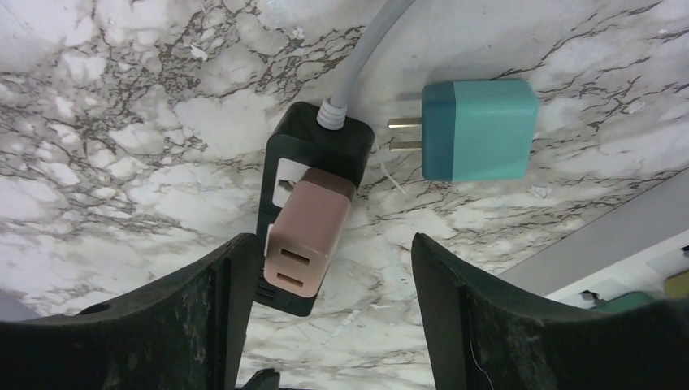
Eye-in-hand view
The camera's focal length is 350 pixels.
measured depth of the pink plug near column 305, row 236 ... 5.4 inches.
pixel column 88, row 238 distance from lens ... 12.5 inches.
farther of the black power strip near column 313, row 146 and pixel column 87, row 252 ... Pixel column 87, row 252.
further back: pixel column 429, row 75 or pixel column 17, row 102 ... Pixel column 17, row 102.
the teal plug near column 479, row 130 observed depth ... 5.7 inches.
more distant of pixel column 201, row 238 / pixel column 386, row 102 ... Pixel column 201, row 238.
